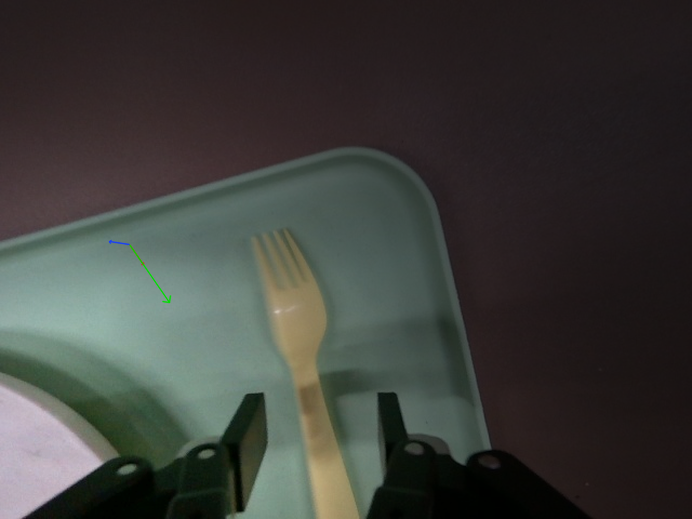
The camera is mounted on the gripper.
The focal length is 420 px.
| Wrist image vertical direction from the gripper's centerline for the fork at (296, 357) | up |
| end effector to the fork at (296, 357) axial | 0.8 cm |
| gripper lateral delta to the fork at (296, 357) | 1.0 cm to the left |
